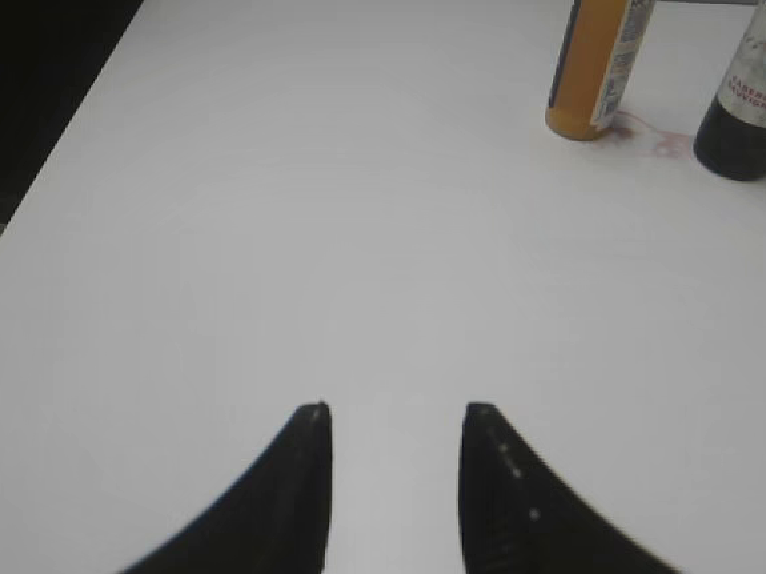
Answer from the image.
How far across, left or right, is the bottle at <612, 11> from the jaws (centimeters)? Roughly is fine. Digits only. Positive means right.
14

How far does the TCP still need to travel forward to reach the level of the bottle at <612, 11> (centimeters)? Roughly is fine. Digits only.
36

